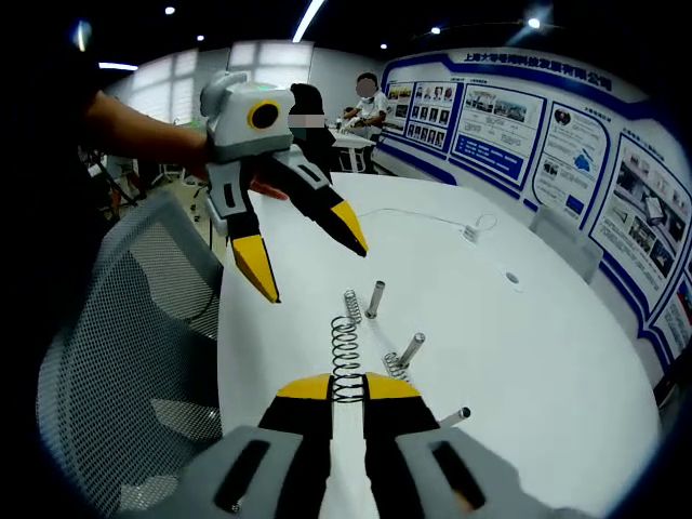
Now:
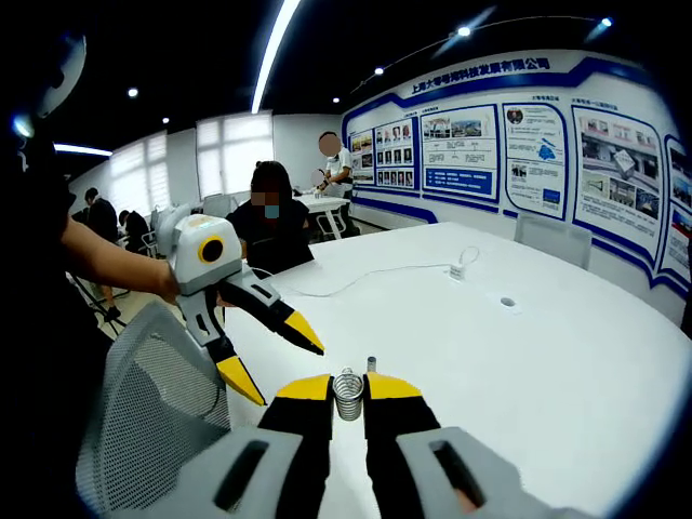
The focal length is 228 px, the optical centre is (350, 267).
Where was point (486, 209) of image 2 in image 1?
[507, 192]
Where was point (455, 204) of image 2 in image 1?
[479, 178]
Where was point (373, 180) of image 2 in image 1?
[403, 130]
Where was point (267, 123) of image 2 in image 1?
[306, 54]
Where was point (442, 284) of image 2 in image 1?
[454, 241]
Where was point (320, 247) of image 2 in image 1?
[341, 175]
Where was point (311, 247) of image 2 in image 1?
[331, 174]
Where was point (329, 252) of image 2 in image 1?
[349, 182]
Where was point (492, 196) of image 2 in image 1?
[517, 182]
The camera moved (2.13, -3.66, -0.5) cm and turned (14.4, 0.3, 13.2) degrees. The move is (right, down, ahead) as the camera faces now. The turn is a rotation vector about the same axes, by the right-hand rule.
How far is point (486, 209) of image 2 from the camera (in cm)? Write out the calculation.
In image 1: (507, 192)
Lens distortion: too large to triangulate
Depth by eye ≈ 205.9 cm
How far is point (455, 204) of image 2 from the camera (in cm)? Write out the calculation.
In image 1: (479, 178)
Lens distortion: too large to triangulate
Depth by eye ≈ 242.9 cm
